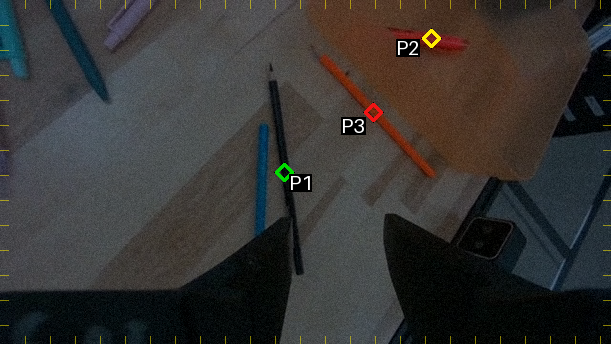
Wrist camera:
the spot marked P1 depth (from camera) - 252 millimeters
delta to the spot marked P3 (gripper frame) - right by 50 millimeters, then up by 12 millimeters, then forward by 193 millimeters
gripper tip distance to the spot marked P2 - 276 millimeters
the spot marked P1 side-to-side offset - left by 30 millimeters
